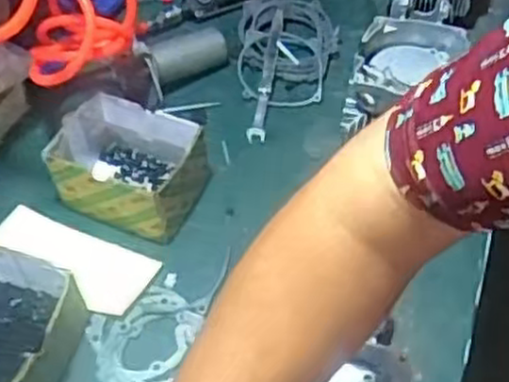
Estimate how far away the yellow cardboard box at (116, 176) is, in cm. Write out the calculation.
Edge pixels: (55, 134), (202, 194)
Real size: about 18.0 cm
Size in the image = sqrt((202 - 55)^2 + (194 - 134)^2) = 159 px
Focal length: about 730 px
Depth = focal length * real size / size in the image = 730 * 18.0 / 159 = 82.6 cm
